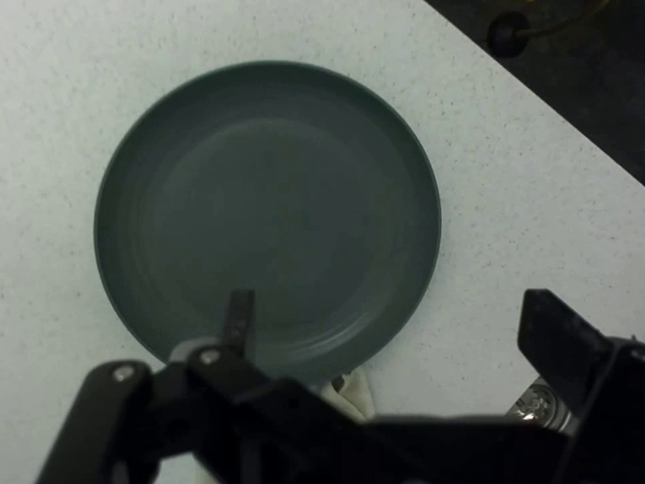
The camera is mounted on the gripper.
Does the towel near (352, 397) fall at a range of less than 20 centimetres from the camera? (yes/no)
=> no
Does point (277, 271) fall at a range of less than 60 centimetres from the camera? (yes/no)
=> yes
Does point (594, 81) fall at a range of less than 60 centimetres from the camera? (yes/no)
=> no
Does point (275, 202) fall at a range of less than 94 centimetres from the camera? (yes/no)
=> yes
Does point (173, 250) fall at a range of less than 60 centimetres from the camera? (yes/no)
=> yes
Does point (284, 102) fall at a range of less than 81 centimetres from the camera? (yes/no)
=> yes
